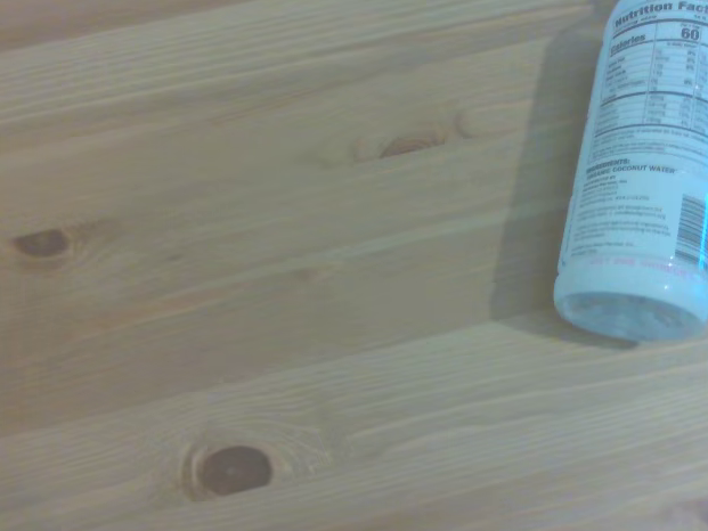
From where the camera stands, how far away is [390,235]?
33.0 centimetres

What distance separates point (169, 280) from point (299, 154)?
8.7 centimetres

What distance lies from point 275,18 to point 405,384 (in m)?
0.205

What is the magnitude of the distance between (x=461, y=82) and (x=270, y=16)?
0.353 ft

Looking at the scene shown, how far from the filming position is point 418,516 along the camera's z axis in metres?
0.293

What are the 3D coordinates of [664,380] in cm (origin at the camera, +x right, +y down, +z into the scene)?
(13.5, 5.0, 30.8)

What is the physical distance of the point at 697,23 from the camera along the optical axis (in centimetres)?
30.7

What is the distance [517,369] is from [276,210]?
0.133m

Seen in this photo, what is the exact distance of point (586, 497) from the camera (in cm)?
29.4

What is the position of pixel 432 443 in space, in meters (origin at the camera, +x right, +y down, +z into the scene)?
(0.034, 0.077, 0.301)

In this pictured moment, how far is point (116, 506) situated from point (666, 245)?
0.246 m

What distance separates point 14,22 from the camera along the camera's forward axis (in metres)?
0.367

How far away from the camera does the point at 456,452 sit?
300 mm

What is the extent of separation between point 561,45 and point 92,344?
27.2 cm

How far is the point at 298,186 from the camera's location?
13.28 inches

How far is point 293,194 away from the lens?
1.103 feet

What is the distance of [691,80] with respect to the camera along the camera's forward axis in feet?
0.978

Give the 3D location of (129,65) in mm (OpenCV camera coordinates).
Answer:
(-116, -104, 366)
